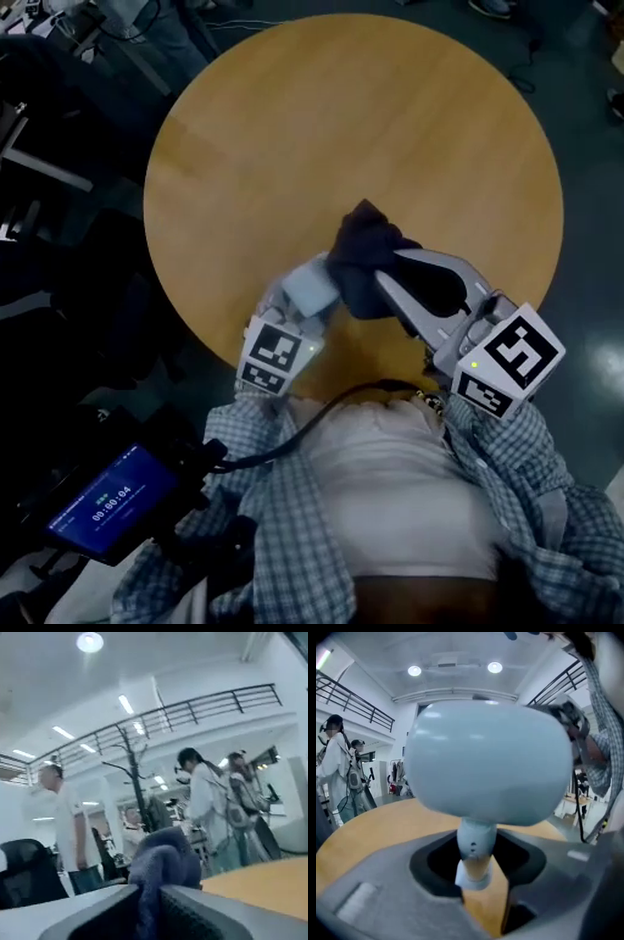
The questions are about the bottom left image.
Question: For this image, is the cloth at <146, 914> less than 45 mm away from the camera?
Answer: no

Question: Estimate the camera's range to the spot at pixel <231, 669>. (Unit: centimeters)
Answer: 242 cm

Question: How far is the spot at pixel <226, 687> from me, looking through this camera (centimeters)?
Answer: 245 cm

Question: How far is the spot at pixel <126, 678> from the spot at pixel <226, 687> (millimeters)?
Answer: 1642 mm

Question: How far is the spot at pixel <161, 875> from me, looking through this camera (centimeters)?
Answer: 10 cm

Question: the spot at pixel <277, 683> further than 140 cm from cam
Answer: yes

